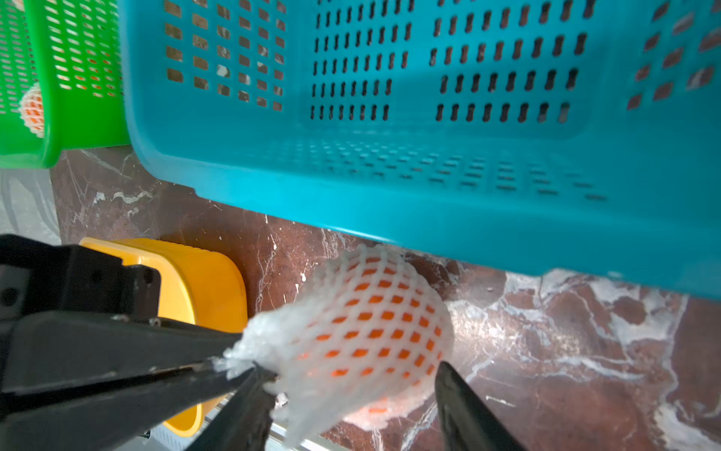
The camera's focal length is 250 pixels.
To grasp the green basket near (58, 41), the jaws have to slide left.
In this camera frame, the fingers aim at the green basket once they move up.
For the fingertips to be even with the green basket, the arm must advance 20.0 centimeters.
